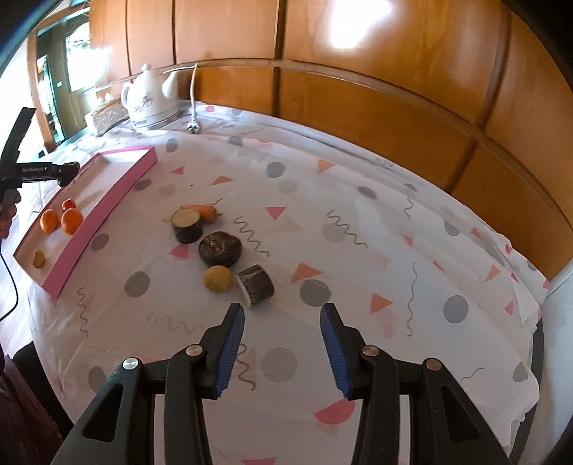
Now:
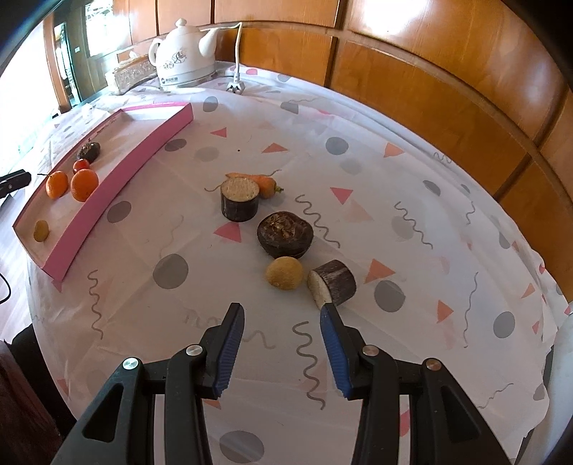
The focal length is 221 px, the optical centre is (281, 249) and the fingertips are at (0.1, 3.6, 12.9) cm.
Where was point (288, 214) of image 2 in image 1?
[221, 232]
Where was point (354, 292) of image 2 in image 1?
[272, 289]
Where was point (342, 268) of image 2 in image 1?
[258, 270]
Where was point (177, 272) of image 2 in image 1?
[141, 284]
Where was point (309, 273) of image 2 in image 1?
[236, 277]
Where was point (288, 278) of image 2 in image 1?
[216, 281]
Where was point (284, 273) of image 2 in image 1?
[213, 277]
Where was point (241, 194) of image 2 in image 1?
[185, 221]
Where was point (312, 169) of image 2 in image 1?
[251, 193]
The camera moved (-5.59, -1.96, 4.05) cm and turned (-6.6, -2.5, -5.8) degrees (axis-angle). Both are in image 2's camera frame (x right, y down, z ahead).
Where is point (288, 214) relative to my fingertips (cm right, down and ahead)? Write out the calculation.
Match in image 1: (221, 232)
Lens distortion: small
With the camera's turn undone = (221, 232) rotated by (6.6, 2.5, 5.8) degrees = (234, 201)
Disparity in x = 234 - 288 = -54 px
Pixels from centre = 234 - 281 = -47 px
Depth = (focal length * move right - pixels from centre * move ahead) / disparity = (221 * (-5.59) - (-47) * 4.05) / (-54) = (-1235.39 - (-190.35)) / (-54) = -1045.04 / (-54) = 19.4 cm
Right of the camera = (x - centre x) * depth / focal length = (288 - 281) * 19.4 / 221 = 0.6 cm
Down from the camera = (y - centre y) * depth / focal length = (214 - 249) * 19.4 / 221 = -3.1 cm
Offset = (right, down, depth) - fingertips = (0.6, -3.1, 19.4) - (0.1, 3.6, 12.9) = (0.5, -6.7, 6.5) cm
Would the fingertips close on that exact spot? no
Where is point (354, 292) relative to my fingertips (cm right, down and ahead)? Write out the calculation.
Match in image 1: (272, 289)
Lens distortion: small
With the camera's turn undone = (272, 289) rotated by (6.6, 2.5, 5.8) degrees = (279, 263)
Disparity in x = 279 - 354 = -75 px
Pixels from centre = 279 - 281 = -2 px
Depth = (focal length * move right - pixels from centre * move ahead) / disparity = (221 * (-5.59) - (-2) * 4.05) / (-75) = (-1235.39 - (-8.1)) / (-75) = -1227.29 / (-75) = 16.4 cm
Right of the camera ~ 5.6 cm
Down from the camera ~ 3.3 cm
Offset = (right, down, depth) - fingertips = (5.6, 3.3, 16.4) - (0.1, 3.6, 12.9) = (5.5, -0.3, 3.5) cm
Would the fingertips close on that exact spot? no
